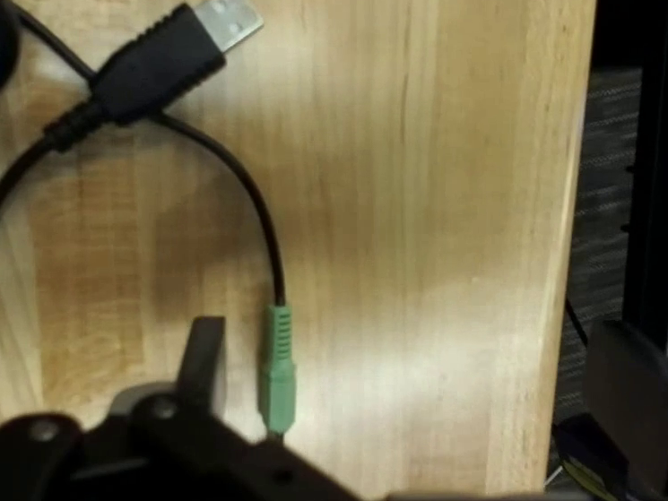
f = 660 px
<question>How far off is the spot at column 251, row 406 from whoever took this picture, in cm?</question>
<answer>The depth is 18.7 cm.</answer>
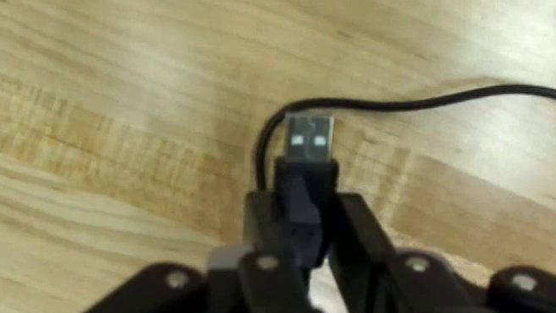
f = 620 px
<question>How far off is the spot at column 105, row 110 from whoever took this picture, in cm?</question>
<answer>The depth is 19.8 cm.</answer>
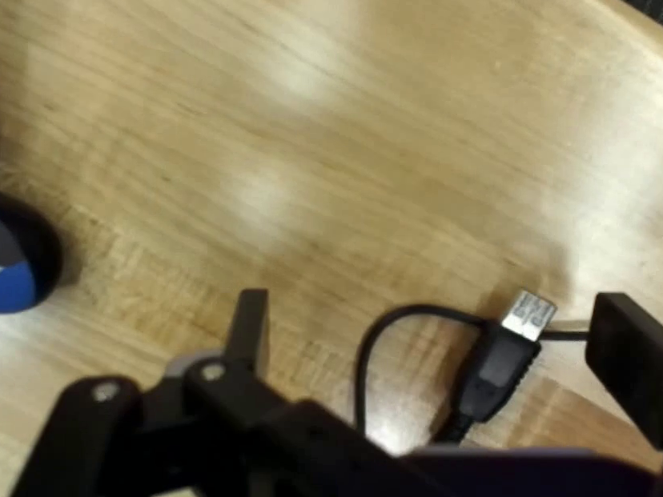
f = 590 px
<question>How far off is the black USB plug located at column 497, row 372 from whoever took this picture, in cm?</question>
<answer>The depth is 17.5 cm.</answer>
